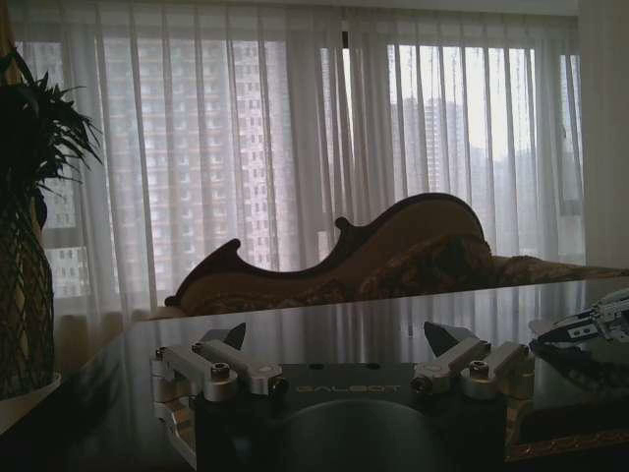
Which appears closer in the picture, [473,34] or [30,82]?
[30,82]

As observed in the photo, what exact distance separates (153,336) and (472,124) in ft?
9.03

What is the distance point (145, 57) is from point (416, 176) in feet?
6.20

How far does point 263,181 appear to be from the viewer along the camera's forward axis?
2.48 metres

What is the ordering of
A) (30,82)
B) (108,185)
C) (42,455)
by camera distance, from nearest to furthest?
(42,455) < (30,82) < (108,185)

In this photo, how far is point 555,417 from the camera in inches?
11.58

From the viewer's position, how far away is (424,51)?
105.42 inches

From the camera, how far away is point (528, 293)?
701 mm

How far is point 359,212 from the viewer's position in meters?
2.62

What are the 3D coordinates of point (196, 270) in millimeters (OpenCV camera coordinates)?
(-576, 148, 1867)

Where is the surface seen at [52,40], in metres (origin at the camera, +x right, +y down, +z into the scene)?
(-1.544, -1.171, 2.256)

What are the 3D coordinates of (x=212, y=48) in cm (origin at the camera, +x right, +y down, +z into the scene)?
(-64.0, -119.5, 240.1)

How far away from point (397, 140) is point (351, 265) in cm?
114.0

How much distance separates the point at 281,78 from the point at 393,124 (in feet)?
2.67

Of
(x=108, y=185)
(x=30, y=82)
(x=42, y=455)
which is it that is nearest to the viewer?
(x=42, y=455)

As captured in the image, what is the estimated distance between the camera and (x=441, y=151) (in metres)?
2.72

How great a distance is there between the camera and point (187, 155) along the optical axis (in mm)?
2392

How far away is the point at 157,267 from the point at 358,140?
1535 mm

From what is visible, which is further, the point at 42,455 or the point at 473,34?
the point at 473,34

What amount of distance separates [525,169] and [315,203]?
1.60m

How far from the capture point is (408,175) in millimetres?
2684

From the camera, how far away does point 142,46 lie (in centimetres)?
232.9
